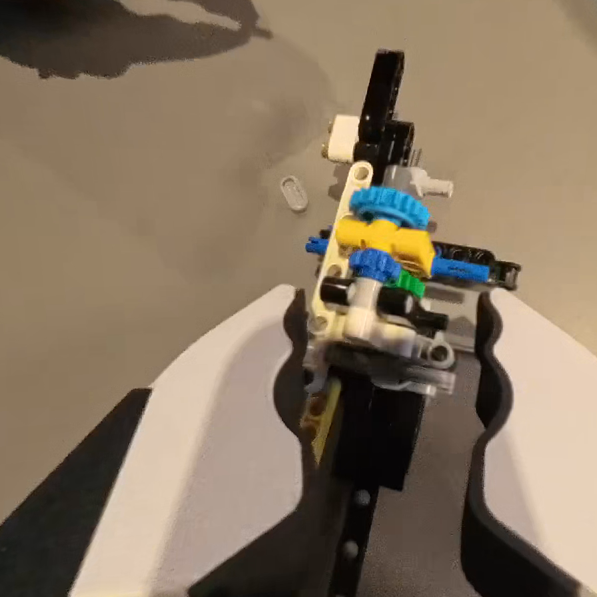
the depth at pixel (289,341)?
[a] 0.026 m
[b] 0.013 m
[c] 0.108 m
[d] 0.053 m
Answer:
[c]
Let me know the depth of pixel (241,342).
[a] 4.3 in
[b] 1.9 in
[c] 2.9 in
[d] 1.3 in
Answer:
[a]
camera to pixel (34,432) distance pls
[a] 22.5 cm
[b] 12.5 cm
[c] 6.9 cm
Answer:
[a]
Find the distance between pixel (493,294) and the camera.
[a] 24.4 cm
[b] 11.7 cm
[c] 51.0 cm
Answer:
[b]
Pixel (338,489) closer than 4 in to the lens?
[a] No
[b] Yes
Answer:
[a]
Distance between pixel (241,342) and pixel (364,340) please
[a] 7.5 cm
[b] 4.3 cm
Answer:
[b]
